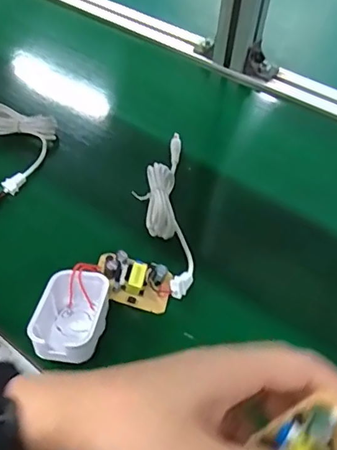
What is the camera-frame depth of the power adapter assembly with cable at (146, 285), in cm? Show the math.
Edge pixels: (179, 157), (27, 335)
True size across the line of sight ≈ 19.6 cm
Apparent size = √((179 − 27)² + (335 − 157)²) = 234 px
Focal length ≈ 490 px
Distance = focal length × true size / apparent size = 490 × 19.6 / 234 = 41.0 cm
